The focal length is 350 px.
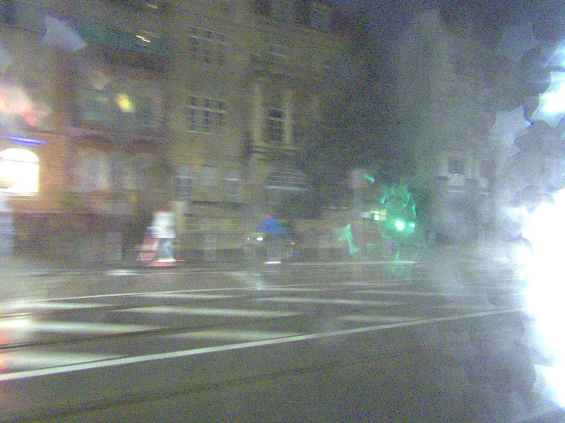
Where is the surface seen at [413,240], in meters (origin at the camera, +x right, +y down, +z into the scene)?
(7.42, 1.59, 19.65)

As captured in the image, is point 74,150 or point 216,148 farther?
point 216,148

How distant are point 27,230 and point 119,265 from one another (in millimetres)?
7121

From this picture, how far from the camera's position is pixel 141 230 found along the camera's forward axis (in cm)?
1438

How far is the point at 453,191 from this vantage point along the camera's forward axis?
96.6 feet

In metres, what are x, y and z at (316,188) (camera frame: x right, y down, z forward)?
(1.87, -1.23, 19.09)

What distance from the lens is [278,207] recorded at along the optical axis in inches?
797

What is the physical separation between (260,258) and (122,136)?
1032cm

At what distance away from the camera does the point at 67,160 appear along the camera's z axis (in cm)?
1630

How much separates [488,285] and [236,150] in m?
16.5

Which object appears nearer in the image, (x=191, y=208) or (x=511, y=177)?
(x=191, y=208)

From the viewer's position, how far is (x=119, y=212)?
15.8m

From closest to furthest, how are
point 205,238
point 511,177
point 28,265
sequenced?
point 28,265, point 205,238, point 511,177

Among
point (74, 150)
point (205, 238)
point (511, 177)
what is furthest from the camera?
point (511, 177)

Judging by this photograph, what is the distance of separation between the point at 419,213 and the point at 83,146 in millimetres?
18383

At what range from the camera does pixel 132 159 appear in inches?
685

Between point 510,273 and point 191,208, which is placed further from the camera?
point 191,208

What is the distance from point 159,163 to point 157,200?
3.51 m

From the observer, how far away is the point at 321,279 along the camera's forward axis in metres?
13.8

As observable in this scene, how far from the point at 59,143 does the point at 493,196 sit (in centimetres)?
2197

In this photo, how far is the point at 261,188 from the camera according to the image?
17.7 m

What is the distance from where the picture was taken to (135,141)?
57.6 feet

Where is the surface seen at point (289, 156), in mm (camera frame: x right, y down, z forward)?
(414, -3184, 20961)
